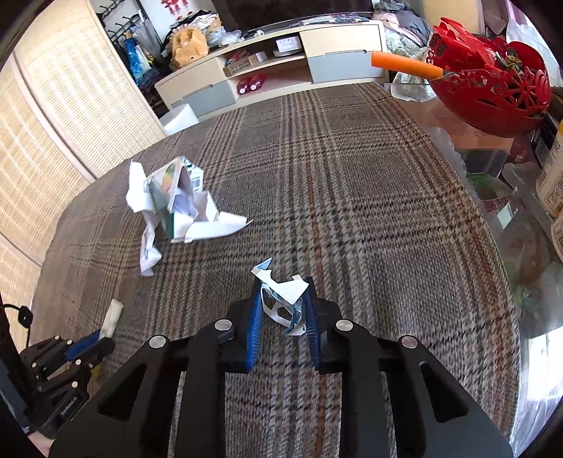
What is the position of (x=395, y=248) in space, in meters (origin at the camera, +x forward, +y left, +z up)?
(0.130, -0.076, -0.011)

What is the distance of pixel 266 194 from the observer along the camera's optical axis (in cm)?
19.2

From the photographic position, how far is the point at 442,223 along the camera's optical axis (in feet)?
0.413

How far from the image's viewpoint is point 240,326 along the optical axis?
80mm

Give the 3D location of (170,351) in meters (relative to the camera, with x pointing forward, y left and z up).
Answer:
(0.063, 0.041, -0.044)

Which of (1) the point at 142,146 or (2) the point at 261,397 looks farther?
(1) the point at 142,146

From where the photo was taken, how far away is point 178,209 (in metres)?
0.139

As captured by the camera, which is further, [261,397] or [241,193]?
[241,193]

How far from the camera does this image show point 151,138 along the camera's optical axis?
0.876 meters

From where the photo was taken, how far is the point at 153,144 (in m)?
0.385

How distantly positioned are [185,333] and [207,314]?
0.96 inches

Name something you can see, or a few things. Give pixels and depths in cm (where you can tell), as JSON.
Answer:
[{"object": "orange foam stick", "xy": [404, 65], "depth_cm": 16.3}, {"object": "red openwork basket", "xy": [499, 102]}, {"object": "crumpled blue-and-white wrapper", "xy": [287, 294], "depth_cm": 10.3}]

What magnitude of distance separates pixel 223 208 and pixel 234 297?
0.090 metres

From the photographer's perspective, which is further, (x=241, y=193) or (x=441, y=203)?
(x=241, y=193)

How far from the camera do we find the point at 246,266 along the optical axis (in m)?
0.157

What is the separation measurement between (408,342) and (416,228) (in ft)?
0.308

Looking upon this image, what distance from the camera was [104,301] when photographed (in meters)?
0.182

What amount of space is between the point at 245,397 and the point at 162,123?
1338 mm
